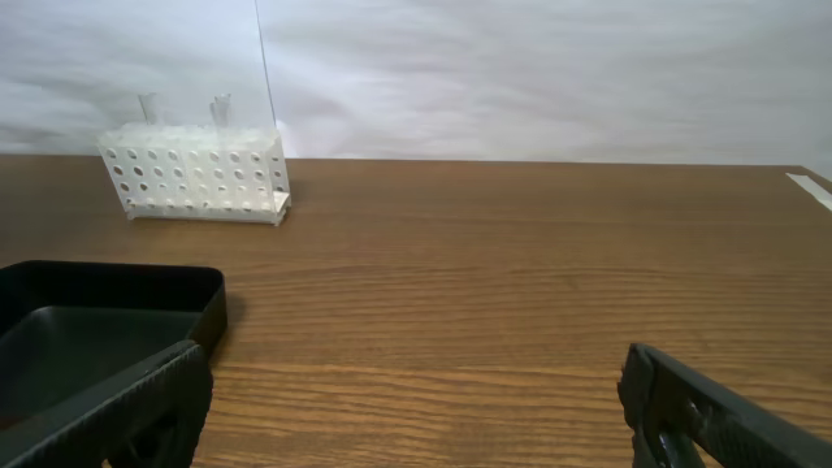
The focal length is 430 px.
- The rack @ (195, 176): how far in front of the fingers, along the direction the hand points? Reply in plain English.
- Looks like 32.3 cm.
- Would the gripper have to move left or right to meet the rack @ (195, 176)? Reply in plain English.
- Left, no doubt.
- How far is the tray @ (90, 324) laterally from where the fingertips are? Reply in plain English.
- About 27.1 cm to the left.
- From the fingertips, how far forward (along the gripper axis) is the tray @ (90, 324)? Reply in plain English.
- Estimated 15.7 cm.
